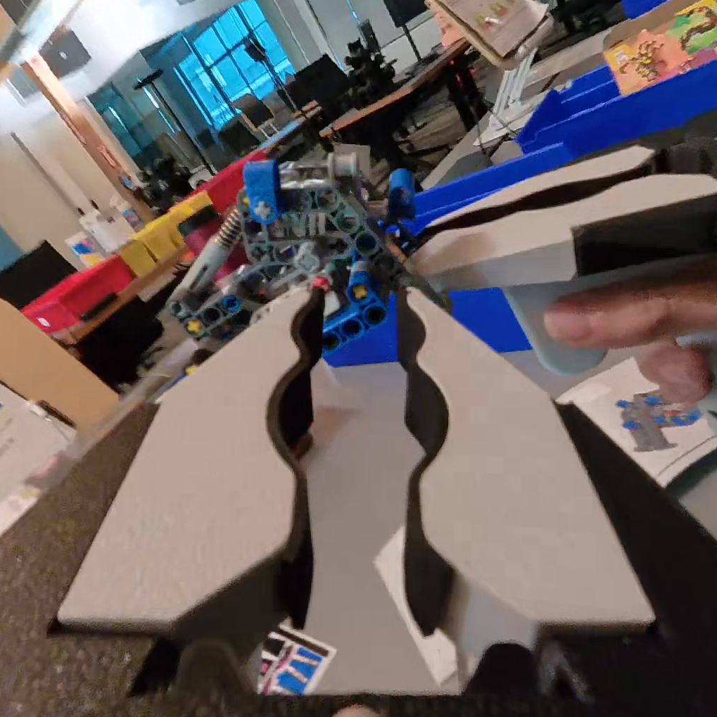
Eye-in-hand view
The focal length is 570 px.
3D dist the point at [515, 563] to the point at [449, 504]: 1.2 cm
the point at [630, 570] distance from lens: 6.9 cm
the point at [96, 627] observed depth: 6.4 cm
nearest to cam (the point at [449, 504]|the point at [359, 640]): the point at [449, 504]
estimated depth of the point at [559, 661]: 6.2 cm
